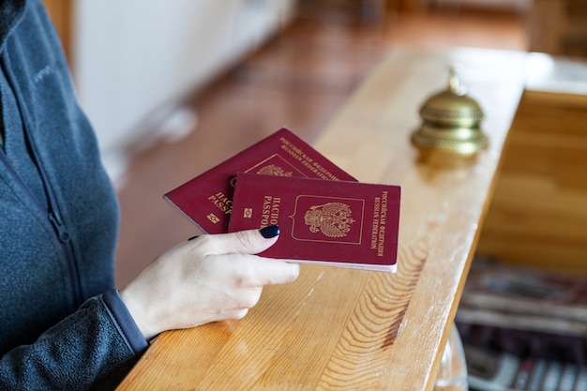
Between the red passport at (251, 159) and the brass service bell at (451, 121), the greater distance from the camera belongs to the brass service bell.
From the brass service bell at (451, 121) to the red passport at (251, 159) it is 376 mm.
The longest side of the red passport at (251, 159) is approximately 119 mm.
